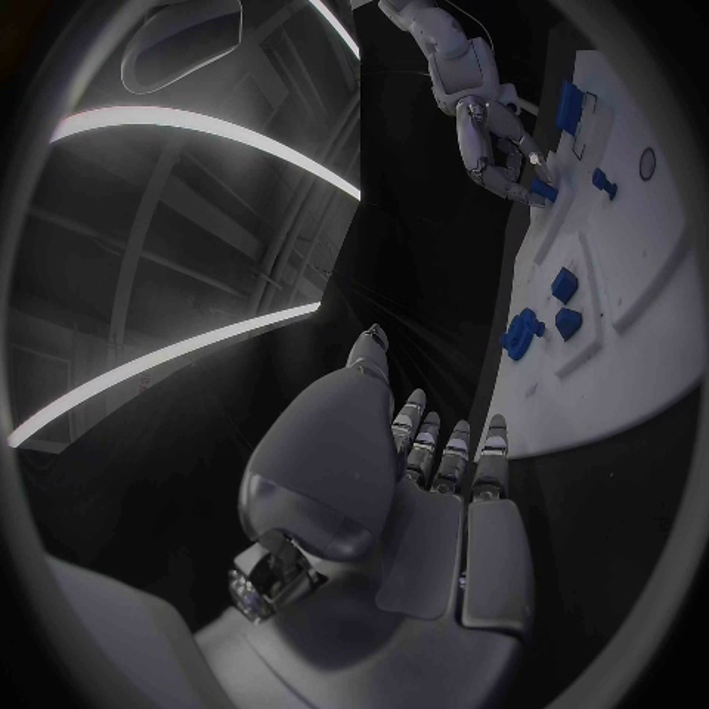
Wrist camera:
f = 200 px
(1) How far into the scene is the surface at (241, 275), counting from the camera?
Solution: 2.01m.
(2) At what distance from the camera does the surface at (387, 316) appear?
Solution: 1.27m.
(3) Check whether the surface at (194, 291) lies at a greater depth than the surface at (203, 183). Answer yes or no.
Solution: Yes.
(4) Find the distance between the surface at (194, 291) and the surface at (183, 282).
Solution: 0.15m.
